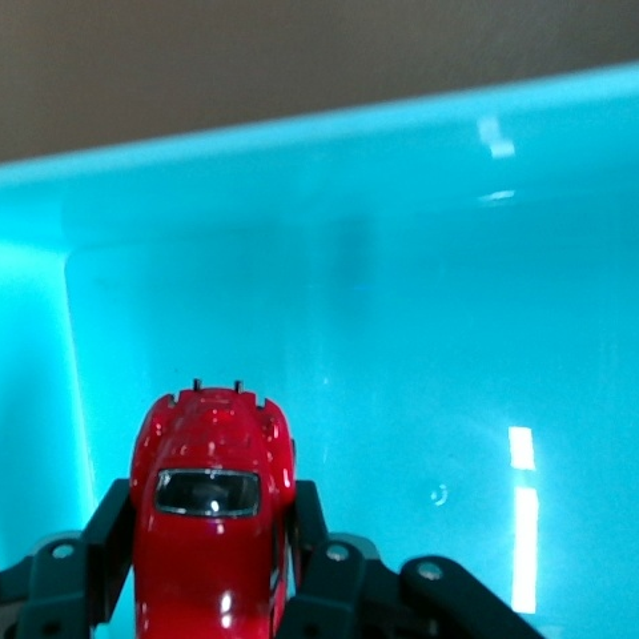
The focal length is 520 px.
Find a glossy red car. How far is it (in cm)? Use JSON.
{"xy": [213, 459], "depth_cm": 13.3}
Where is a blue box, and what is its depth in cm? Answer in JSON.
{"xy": [438, 273], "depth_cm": 18.5}
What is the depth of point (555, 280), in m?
0.177
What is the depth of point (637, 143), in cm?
15.3
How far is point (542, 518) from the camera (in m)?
0.188
